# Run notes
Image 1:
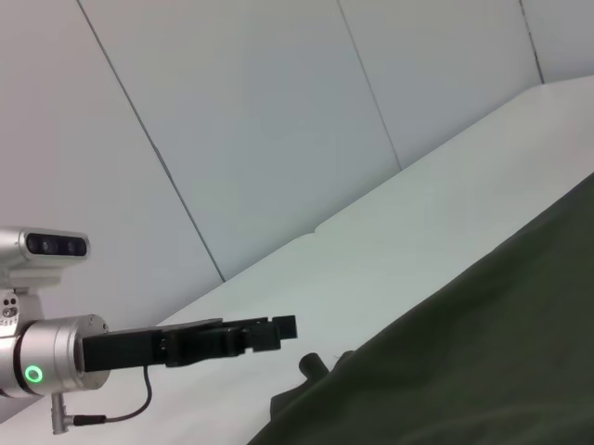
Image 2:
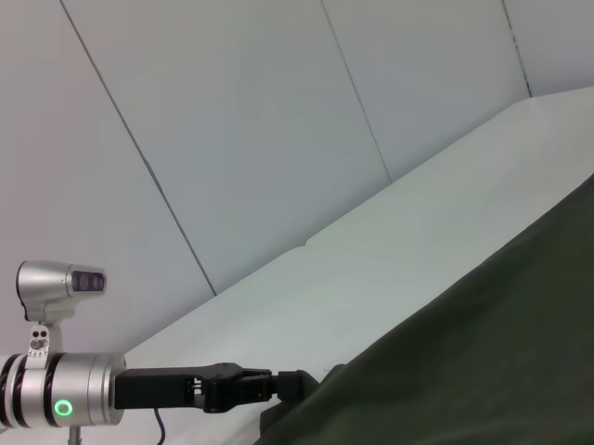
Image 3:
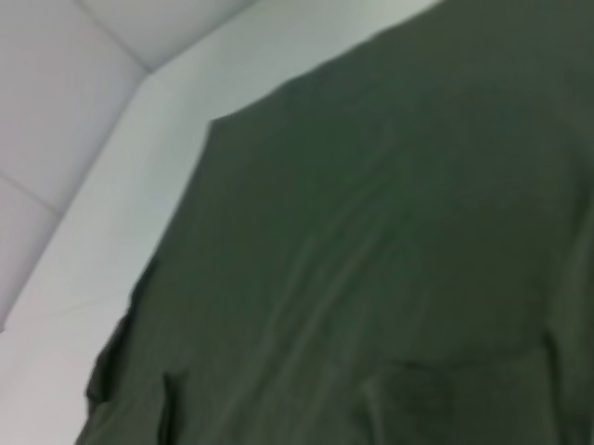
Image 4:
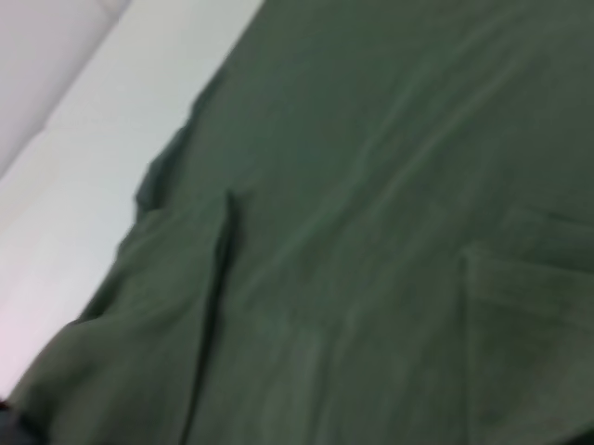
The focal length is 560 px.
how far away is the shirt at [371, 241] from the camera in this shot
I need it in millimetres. Approximately 320 millimetres.
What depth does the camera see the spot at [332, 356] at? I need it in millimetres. Approximately 289 millimetres.
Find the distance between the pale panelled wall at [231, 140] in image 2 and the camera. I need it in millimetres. Approximately 879 millimetres.
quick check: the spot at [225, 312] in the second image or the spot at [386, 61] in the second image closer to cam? The spot at [225, 312] in the second image.
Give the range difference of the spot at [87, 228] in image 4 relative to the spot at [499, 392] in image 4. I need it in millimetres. Approximately 310 millimetres.
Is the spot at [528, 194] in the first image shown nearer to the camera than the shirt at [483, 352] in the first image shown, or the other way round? The shirt at [483, 352] in the first image shown.
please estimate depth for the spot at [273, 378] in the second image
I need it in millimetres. Approximately 458 millimetres.
